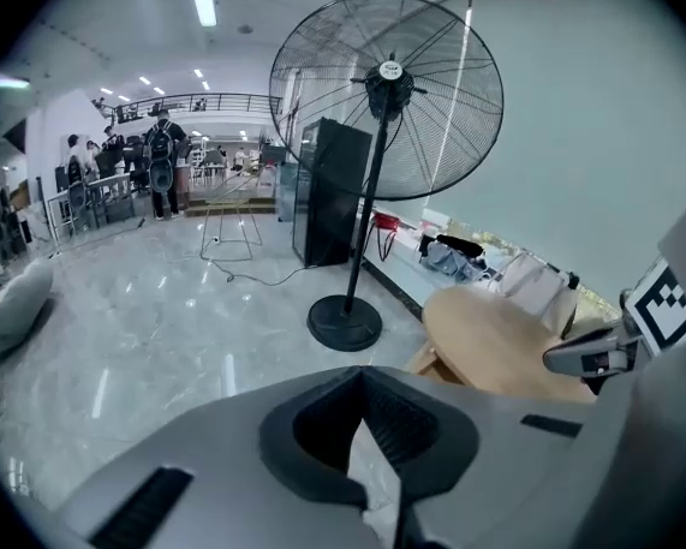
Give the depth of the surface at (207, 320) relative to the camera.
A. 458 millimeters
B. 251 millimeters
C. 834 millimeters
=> C.
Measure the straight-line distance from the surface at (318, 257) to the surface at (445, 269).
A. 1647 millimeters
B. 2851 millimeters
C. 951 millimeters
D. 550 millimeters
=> C.
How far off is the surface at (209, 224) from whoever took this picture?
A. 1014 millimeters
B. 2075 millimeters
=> B.
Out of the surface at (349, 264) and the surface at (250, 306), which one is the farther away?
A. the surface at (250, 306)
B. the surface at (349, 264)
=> B.
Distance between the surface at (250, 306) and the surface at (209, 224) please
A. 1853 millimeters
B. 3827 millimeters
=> A.
